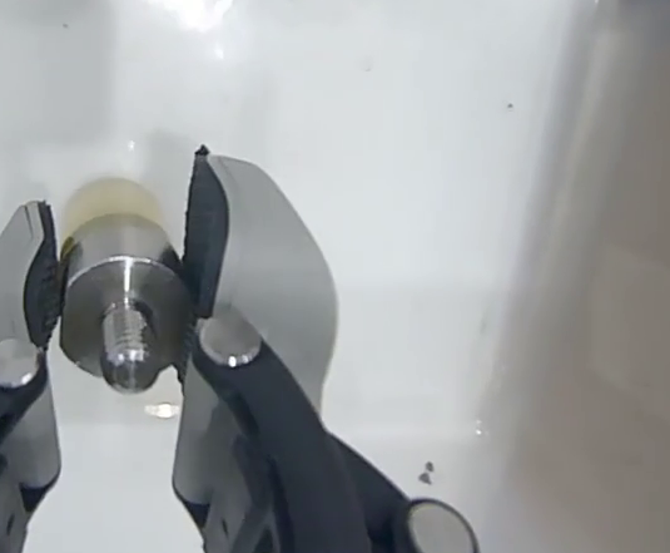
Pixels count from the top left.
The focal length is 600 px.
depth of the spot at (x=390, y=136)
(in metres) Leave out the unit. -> 0.156
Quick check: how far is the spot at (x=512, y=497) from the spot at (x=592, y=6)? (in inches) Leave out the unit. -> 5.3
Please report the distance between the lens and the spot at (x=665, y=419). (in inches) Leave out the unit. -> 5.9
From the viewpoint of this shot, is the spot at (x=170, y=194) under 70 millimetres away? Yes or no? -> no
